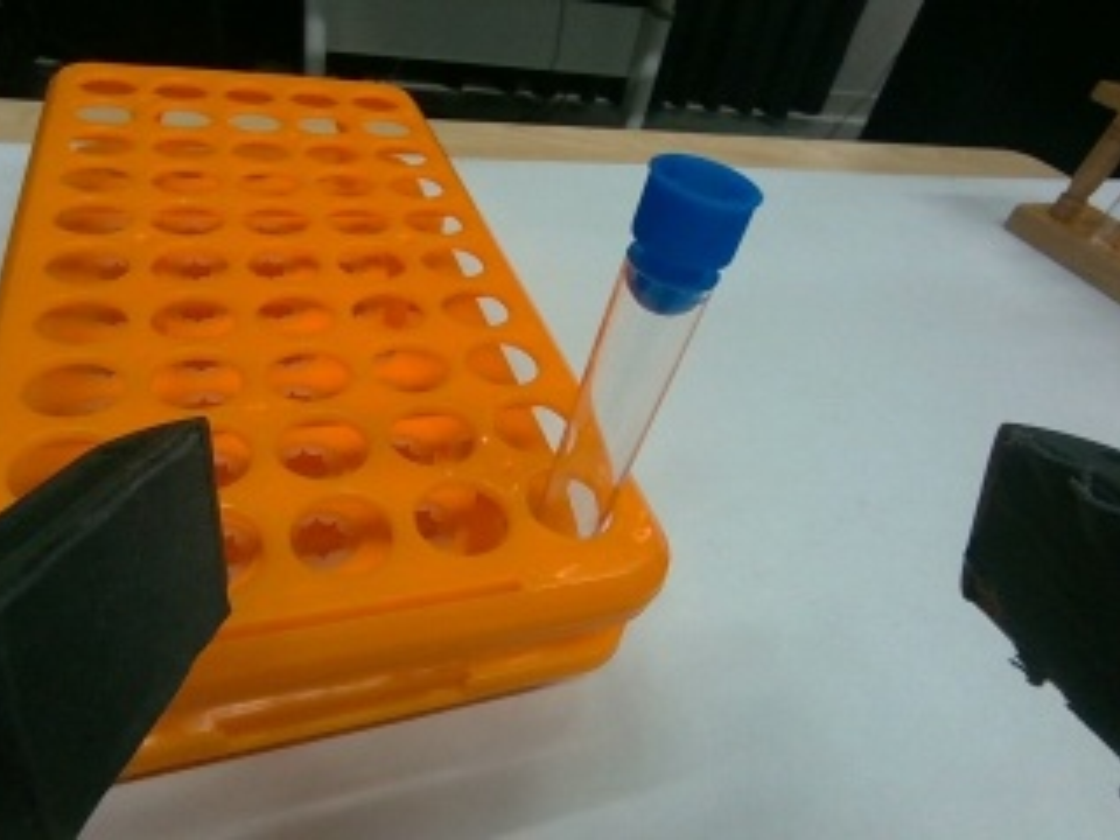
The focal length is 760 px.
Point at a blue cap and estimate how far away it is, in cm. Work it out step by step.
Pixel: (698, 201)
Endpoints: (645, 305), (717, 161)
Apparent size = sqrt((717 - 645)^2 + (305 - 161)^2) = 161 px
Real size: about 2.3 cm
Depth = focal length * real size / apparent size = 760 * 2.3 / 161 = 10.9 cm
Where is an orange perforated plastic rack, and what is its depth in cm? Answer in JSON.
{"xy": [257, 274], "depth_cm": 20.1}
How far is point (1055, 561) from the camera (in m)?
0.074
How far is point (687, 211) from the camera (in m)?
0.104
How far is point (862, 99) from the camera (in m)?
2.655
